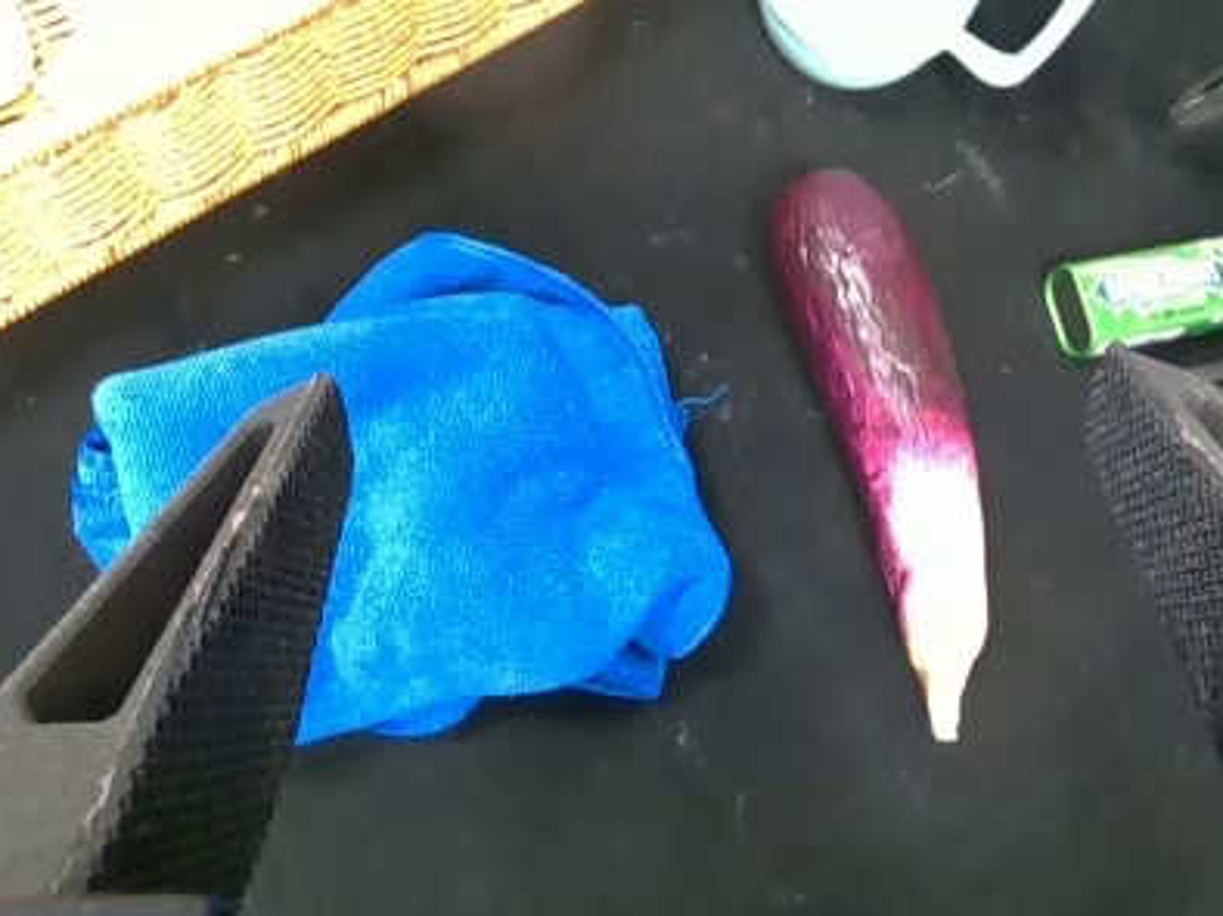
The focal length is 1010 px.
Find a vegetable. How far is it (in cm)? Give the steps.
Pixel: (861, 305)
Endpoints: (815, 172), (980, 650)
Apparent size = √((980 − 815)² + (650 − 172)²) = 506 px
Real size ≈ 15.1 cm
Distance = focal length × real size ÷ apparent size = 1010 × 15.1 ÷ 506 = 30.1 cm
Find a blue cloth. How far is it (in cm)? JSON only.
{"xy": [529, 563], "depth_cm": 25.1}
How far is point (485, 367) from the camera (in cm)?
26.5
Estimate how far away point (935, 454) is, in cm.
28.6
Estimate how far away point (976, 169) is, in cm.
35.1
